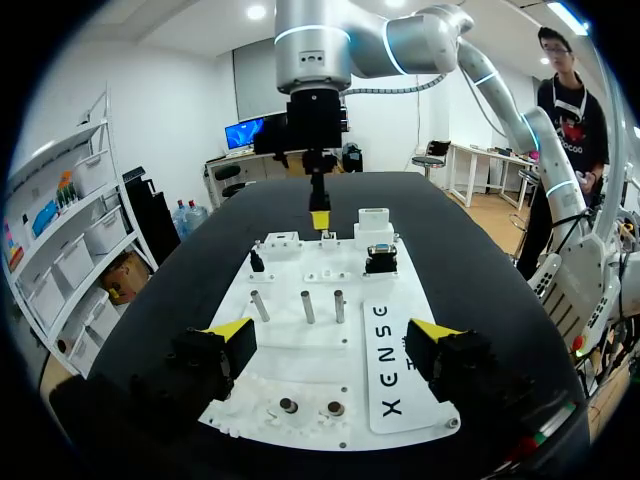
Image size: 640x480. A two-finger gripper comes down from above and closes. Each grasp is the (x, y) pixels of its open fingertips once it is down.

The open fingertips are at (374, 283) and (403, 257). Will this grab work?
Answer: Yes

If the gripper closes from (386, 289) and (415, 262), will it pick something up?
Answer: No

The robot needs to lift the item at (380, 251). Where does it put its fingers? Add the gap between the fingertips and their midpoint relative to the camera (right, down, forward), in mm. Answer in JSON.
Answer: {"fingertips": [[349, 265], [412, 266]], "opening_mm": 82, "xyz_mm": [65, 28, 259]}

